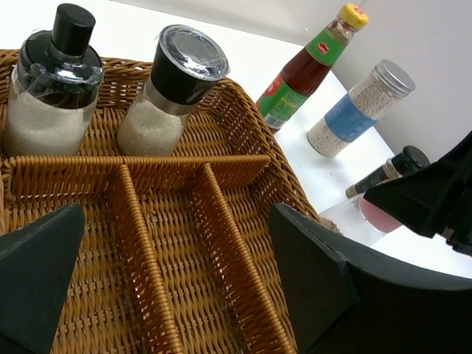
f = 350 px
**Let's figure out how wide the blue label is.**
2.2in

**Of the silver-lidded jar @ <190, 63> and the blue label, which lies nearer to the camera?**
The silver-lidded jar

